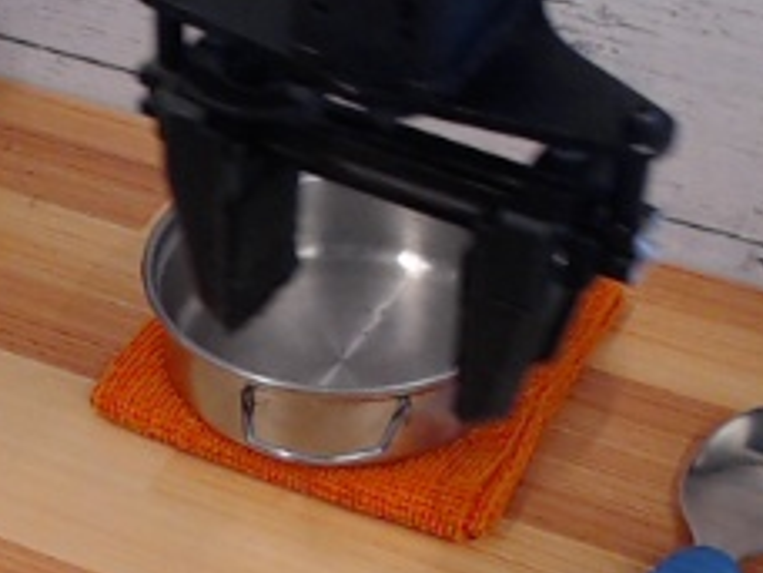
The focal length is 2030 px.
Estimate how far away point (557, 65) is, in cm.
34.7
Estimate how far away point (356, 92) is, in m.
0.344
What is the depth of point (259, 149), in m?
0.377
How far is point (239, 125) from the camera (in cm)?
37.0
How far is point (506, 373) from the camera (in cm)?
36.5
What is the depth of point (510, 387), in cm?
36.8
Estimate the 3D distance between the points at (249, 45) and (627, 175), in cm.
7.0
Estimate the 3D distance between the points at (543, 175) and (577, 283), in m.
0.035
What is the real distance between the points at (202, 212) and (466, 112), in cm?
6.2
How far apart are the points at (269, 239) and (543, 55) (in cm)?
7.2
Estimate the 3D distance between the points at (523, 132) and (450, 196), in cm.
2.5
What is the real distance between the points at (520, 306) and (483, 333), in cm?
1.1
